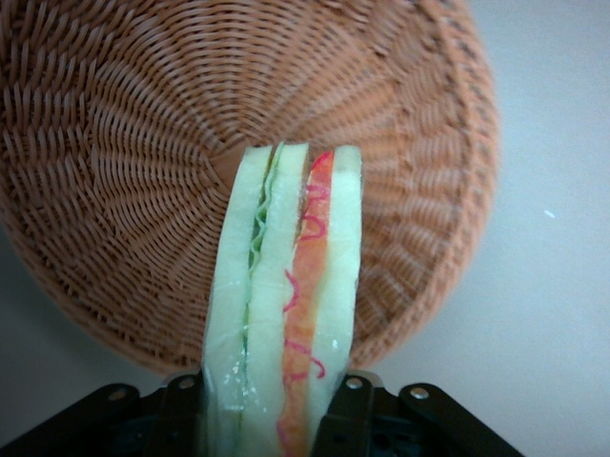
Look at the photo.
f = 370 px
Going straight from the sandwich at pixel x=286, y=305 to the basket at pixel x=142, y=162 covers 17.9 cm.
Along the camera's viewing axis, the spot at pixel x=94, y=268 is 25.5 cm out.
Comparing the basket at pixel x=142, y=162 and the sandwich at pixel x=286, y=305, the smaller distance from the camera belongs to the sandwich.
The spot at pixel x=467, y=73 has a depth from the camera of 18.1 cm.
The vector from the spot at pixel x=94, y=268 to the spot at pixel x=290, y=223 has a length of 18.6 cm.
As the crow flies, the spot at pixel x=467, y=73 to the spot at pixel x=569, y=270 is 17.3 cm.
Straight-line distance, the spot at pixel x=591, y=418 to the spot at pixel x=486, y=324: 12.4 cm.
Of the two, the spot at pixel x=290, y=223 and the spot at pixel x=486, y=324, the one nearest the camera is the spot at pixel x=290, y=223.
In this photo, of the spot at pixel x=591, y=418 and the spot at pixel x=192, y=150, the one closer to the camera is the spot at pixel x=192, y=150.
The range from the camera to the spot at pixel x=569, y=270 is 26.3 cm.
